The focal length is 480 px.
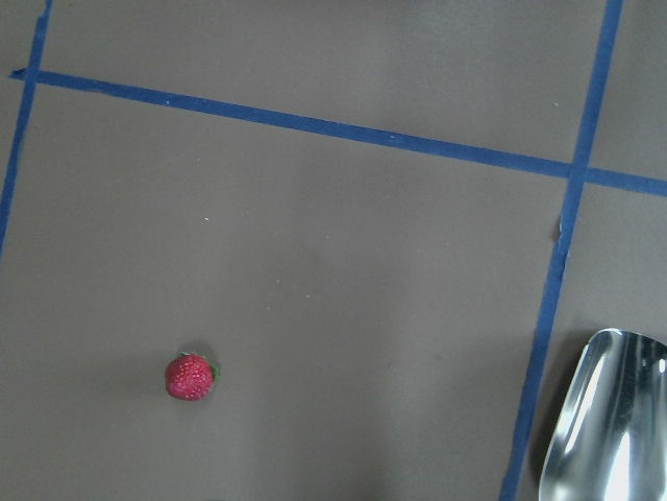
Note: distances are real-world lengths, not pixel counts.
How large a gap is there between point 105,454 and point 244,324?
143 millimetres

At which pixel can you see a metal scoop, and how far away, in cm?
(610, 419), 29.3 cm

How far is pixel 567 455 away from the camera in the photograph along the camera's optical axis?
29.6 cm

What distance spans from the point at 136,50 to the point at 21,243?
16.7 centimetres

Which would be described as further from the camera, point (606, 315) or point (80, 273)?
point (80, 273)

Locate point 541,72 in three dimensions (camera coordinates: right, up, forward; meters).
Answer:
(0.134, 0.114, 0.313)

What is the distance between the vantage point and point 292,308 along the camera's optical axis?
334 millimetres

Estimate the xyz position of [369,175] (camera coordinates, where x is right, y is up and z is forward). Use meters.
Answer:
(0.024, 0.050, 0.327)

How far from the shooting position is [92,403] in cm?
35.3

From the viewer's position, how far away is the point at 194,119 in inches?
13.53

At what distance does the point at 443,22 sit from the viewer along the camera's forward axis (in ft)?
1.054

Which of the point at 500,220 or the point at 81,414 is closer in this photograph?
the point at 500,220

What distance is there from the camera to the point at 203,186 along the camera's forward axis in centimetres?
34.3

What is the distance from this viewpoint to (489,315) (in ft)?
1.038

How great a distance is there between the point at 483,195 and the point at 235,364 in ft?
0.674

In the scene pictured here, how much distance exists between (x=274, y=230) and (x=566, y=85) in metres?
0.214

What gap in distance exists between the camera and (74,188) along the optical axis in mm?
355
